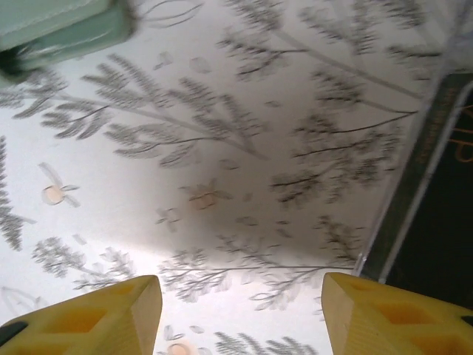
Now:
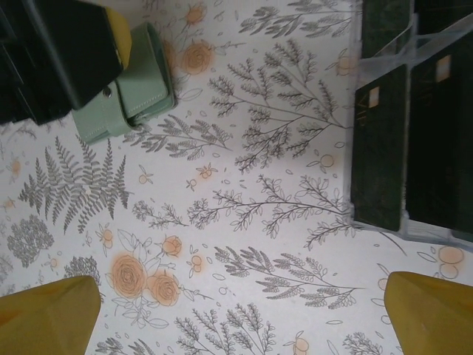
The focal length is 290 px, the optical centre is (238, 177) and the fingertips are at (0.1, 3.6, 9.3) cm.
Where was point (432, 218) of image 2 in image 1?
out of view
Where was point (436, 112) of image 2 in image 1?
out of view
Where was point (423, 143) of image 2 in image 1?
out of view
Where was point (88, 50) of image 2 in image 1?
out of view
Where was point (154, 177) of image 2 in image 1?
[80, 193]
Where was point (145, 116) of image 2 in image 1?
[47, 53]
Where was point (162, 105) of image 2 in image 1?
[94, 30]
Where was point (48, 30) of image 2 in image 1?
out of view
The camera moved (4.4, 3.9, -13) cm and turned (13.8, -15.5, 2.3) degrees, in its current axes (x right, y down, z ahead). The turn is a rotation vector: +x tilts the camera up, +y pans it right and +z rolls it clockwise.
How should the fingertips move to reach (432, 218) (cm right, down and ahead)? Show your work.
Same point in image 1: out of view, so can't triangulate
Depth ≈ 13.8 cm
Right of the camera ≈ 9.4 cm
Down from the camera ≈ 2.0 cm
From the fingertips = (right, down, depth) − fingertips = (9.4, 2.0, 13.8) − (0.1, 3.6, 9.3) = (9.3, -1.6, 4.5) cm
Is that point where the fingertips would close? no
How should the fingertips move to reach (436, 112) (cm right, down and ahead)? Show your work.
Same point in image 1: out of view, so can't triangulate
Depth ≈ 13.7 cm
Right of the camera = (x − centre x) × depth ÷ focal length = (436 − 238) × 13.7 ÷ 290 = 9.4 cm
Down from the camera = (y − centre y) × depth ÷ focal length = (112 − 177) × 13.7 ÷ 290 = -3.1 cm
From the fingertips = (right, down, depth) − fingertips = (9.4, -3.1, 13.7) − (0.1, 3.6, 9.3) = (9.3, -6.7, 4.4) cm
Is that point where the fingertips would close? no
